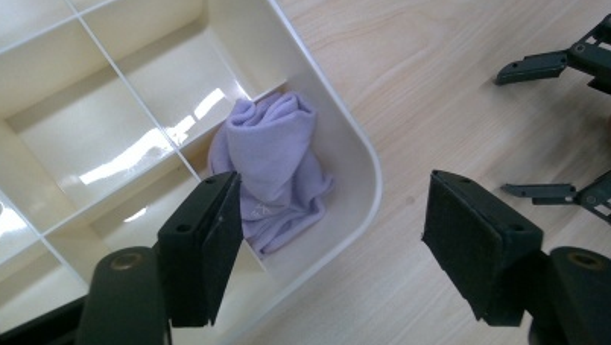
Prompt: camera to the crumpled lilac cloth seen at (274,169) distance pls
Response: 142 millimetres

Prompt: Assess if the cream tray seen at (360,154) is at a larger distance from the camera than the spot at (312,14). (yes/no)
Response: no

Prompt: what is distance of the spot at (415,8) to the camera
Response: 231 millimetres

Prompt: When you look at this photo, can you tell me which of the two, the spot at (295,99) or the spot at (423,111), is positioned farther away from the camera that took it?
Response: the spot at (423,111)

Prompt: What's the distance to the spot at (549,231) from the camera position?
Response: 257 millimetres

